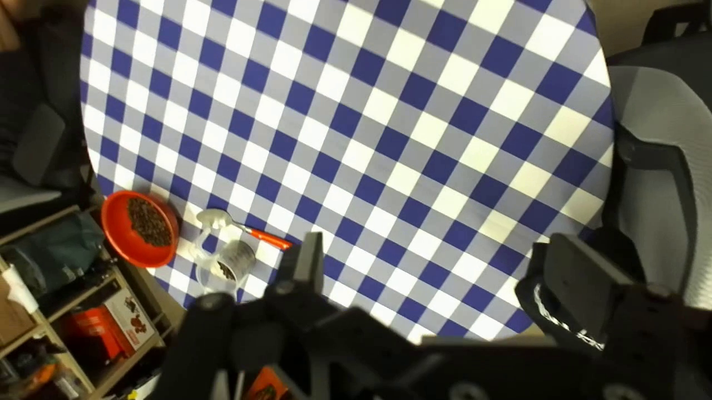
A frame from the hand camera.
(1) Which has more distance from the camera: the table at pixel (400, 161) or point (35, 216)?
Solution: Point (35, 216)
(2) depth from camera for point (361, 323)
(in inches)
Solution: 3.7 in
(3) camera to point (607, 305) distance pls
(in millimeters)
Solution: 126 mm
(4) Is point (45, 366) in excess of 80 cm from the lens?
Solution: Yes
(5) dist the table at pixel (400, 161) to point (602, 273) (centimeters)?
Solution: 53.4 cm
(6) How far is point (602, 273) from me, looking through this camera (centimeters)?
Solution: 12.9 cm
